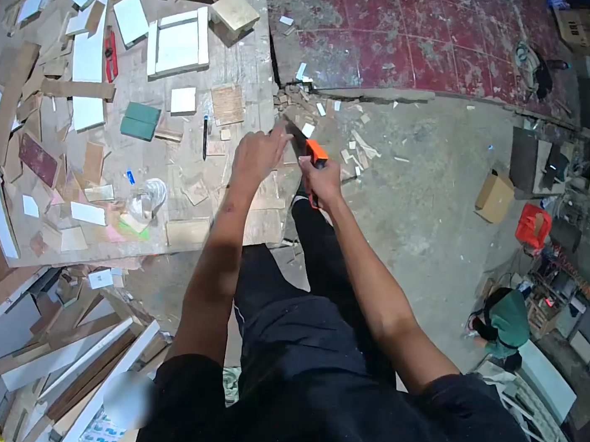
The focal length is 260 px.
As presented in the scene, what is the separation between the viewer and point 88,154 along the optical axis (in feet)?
1.56

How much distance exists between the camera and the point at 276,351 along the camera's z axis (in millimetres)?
397

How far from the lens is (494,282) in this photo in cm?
179.3

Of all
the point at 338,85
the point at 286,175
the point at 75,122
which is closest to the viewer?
the point at 75,122

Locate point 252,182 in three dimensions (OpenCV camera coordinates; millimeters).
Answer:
(-80, -73, 477)

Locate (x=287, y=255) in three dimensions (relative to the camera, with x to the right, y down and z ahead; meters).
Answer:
(-0.042, 0.193, 1.440)

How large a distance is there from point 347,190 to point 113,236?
112.4cm

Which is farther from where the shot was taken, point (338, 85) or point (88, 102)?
point (338, 85)

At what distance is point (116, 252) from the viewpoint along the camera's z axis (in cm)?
58.9

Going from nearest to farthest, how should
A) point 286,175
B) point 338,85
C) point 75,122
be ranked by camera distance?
point 75,122, point 338,85, point 286,175

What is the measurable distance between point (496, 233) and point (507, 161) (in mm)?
594

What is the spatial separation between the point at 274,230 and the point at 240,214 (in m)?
0.20

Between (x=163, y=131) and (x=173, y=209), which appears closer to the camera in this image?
(x=163, y=131)

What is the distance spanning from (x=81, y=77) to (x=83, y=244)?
463 mm

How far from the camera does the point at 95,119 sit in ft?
1.43

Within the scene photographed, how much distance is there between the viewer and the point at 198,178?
0.55 metres

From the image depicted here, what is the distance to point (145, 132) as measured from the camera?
48.4cm

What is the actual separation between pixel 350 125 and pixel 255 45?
2.832 feet

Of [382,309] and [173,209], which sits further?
[173,209]

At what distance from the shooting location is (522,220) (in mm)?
1562

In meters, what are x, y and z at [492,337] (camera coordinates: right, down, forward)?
(1.809, 1.004, 1.627)

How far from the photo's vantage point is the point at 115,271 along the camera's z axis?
1353mm

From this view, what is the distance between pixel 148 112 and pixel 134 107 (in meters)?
0.04
